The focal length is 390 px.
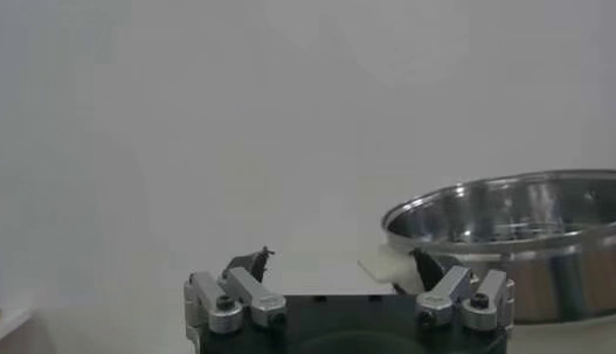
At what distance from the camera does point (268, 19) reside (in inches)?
25.13

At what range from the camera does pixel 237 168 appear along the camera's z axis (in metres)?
0.685

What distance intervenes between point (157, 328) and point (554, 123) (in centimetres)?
86.4

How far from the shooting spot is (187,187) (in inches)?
26.89

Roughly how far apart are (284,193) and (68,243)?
0.384 meters

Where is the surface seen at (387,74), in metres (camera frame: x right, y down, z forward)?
(0.143, -0.184, 0.680)

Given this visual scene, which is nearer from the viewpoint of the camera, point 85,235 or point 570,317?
point 570,317

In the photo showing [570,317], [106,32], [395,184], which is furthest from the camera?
[395,184]

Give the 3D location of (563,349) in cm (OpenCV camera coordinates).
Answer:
(20.7, 13.9, 30.3)

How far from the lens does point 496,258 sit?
1.030 ft

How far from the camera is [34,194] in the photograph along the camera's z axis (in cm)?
65.9

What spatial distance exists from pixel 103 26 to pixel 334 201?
1.588ft

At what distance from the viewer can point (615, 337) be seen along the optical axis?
0.973ft

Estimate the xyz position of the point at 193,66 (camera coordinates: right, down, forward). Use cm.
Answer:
(-19.1, -18.5, 64.4)

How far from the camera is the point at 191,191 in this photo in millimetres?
685

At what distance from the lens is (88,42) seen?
2.041 ft

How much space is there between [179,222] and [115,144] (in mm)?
171

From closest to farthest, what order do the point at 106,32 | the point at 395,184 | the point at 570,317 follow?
the point at 570,317 < the point at 106,32 < the point at 395,184

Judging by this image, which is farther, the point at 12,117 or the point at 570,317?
the point at 12,117

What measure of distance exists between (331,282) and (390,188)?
212mm

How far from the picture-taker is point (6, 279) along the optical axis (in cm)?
67.9

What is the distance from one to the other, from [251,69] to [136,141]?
23.2 cm

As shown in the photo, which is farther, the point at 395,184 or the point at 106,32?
the point at 395,184
